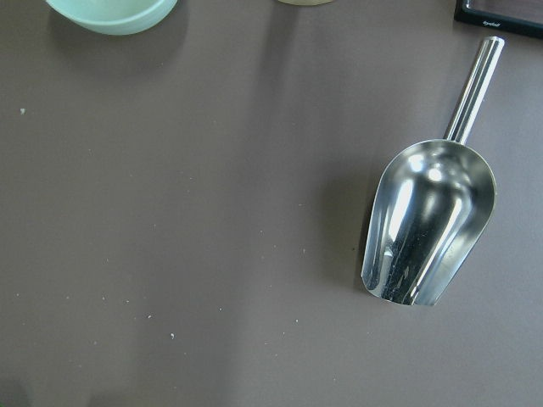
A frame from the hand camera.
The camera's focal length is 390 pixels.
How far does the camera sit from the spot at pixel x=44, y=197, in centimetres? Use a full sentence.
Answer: The camera depth at the spot at pixel x=44, y=197 is 36.6 cm.
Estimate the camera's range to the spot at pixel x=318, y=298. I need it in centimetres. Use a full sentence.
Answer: Looking through the camera, the spot at pixel x=318, y=298 is about 35.9 cm away.
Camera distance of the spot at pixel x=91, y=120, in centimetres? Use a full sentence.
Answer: Looking through the camera, the spot at pixel x=91, y=120 is about 37.4 cm away.
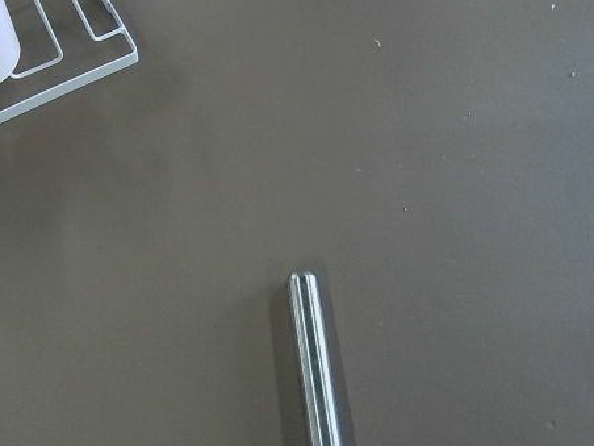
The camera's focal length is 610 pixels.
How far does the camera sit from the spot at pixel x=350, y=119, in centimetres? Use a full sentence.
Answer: The camera depth at the spot at pixel x=350, y=119 is 51.8 cm.
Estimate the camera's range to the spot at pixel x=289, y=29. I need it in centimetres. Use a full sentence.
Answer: Looking through the camera, the spot at pixel x=289, y=29 is about 53.7 cm away.
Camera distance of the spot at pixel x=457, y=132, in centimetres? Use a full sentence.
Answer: Looking through the camera, the spot at pixel x=457, y=132 is about 52.8 cm away.
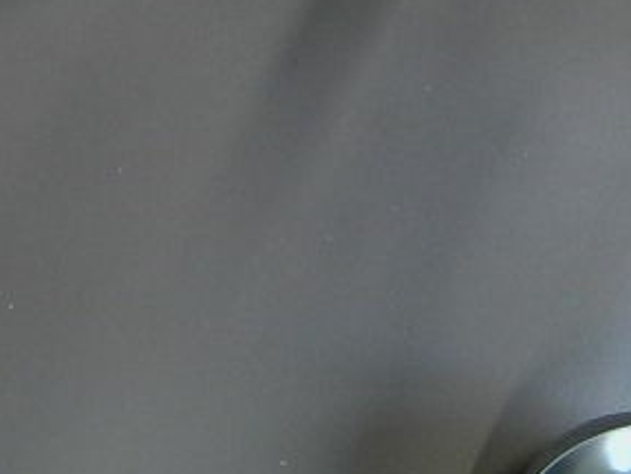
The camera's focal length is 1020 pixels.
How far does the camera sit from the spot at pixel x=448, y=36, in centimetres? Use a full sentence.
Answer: The camera depth at the spot at pixel x=448, y=36 is 36.9 cm.
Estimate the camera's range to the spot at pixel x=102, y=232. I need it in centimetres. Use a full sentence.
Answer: Looking through the camera, the spot at pixel x=102, y=232 is about 33.8 cm away.
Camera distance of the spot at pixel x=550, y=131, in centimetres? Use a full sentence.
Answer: Looking through the camera, the spot at pixel x=550, y=131 is about 37.5 cm away.
